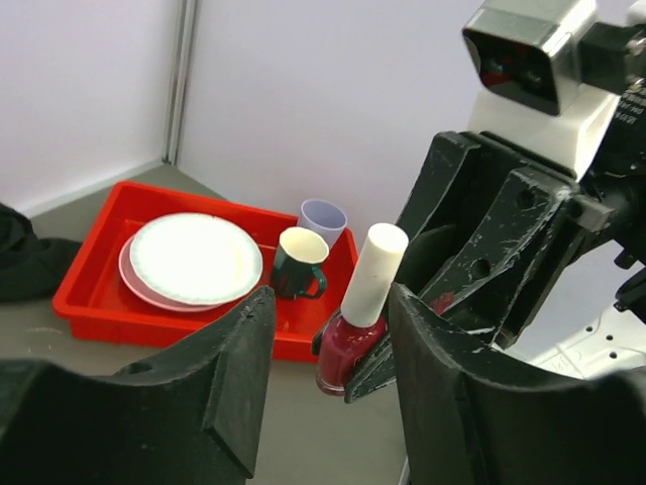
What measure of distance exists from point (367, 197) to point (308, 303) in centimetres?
23.5

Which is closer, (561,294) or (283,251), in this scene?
(283,251)

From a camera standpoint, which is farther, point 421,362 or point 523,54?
point 523,54

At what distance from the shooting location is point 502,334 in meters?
0.192

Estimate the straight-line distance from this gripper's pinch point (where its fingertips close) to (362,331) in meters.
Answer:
0.028

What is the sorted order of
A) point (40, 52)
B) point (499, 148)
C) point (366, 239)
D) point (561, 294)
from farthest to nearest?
point (561, 294) > point (40, 52) > point (499, 148) > point (366, 239)

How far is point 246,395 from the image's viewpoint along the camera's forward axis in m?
0.102

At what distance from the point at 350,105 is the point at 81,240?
0.515 m

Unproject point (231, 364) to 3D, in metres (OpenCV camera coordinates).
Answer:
(-0.022, 0.027, 0.089)

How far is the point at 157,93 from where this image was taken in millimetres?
809

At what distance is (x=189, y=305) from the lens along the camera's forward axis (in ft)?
1.903

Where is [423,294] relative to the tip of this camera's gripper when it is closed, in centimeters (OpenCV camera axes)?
(4.1, 0.3, 2.4)

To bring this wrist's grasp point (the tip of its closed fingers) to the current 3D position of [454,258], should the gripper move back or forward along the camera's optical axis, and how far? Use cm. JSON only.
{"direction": "forward", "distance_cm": 2.2}

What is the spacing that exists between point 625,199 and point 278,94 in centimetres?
66.1

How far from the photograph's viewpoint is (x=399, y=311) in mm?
121

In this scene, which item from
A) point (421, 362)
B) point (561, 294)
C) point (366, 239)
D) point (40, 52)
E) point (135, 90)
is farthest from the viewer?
point (135, 90)

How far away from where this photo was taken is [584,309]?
700 millimetres

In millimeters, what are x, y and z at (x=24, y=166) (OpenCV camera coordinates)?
(-493, -125, 634)

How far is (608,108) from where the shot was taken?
15.3 centimetres

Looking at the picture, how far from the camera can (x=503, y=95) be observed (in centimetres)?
17.2

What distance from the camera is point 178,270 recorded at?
61.7cm

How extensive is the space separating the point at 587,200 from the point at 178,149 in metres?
0.917

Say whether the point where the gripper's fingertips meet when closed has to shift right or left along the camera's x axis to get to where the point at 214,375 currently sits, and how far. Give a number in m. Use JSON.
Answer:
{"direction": "left", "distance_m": 0.023}

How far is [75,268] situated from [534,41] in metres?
0.563

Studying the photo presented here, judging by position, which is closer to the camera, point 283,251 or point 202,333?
point 202,333

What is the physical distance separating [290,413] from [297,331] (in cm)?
14.2

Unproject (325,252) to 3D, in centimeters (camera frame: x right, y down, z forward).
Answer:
(-0.4, 1.5, 65.9)
